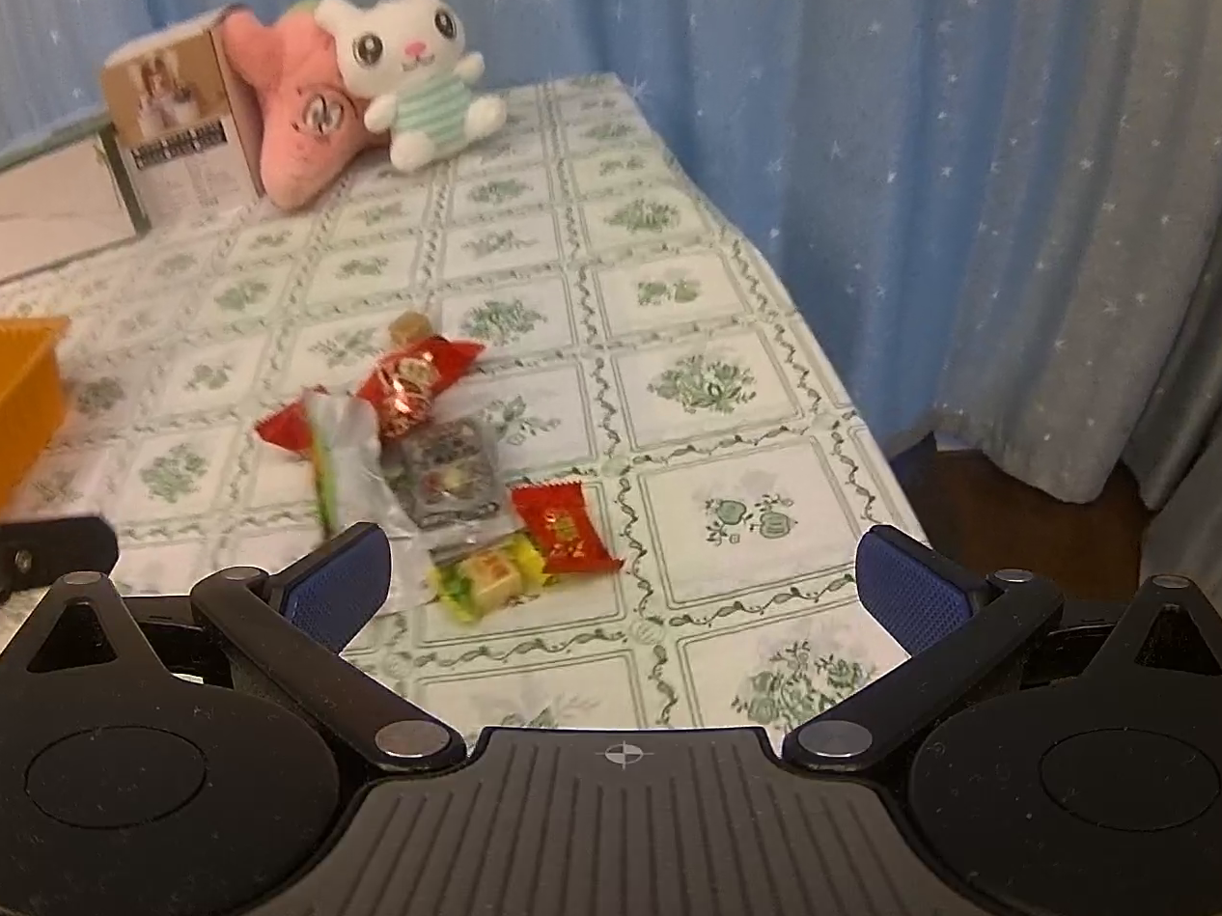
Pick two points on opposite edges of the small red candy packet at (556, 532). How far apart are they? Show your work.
True size: about 2.6 cm
Edges: (534, 544), (589, 516)
Size in pixels = sqrt((589 - 534)^2 + (544 - 516)^2) = 62 px
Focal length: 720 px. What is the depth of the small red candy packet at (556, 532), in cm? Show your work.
Distance = focal length * true size / size in pixels = 720 * 2.6 / 62 = 30.2 cm
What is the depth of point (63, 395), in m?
0.402
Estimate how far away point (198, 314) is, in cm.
47.9
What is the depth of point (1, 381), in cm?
41.5
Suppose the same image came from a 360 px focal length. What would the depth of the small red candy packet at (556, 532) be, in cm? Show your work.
Distance = focal length * true size / size in pixels = 360 * 2.6 / 62 = 15.1 cm
